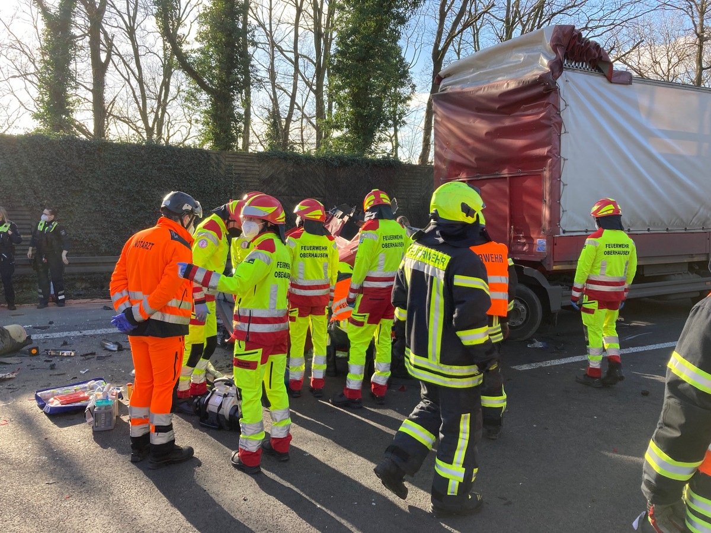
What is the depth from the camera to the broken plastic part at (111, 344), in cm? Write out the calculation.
Edges: (100, 343), (123, 348)
Physical size across the line of sight ≈ 33.3 cm
Size in pixels = √((123 - 100)² + (348 - 343)²) = 24 px
Focal length ≈ 470 px
Depth = focal length × physical size / size in pixels = 470 × 33.3 / 24 = 652.1 cm
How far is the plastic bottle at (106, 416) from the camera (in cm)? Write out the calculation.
Edges: (105, 398), (105, 430)
Physical size across the line of sight ≈ 27.7 cm
Size in pixels = 430 - 398 = 32 px
Depth = focal length × physical size / size in pixels = 470 × 27.7 / 32 = 406.8 cm
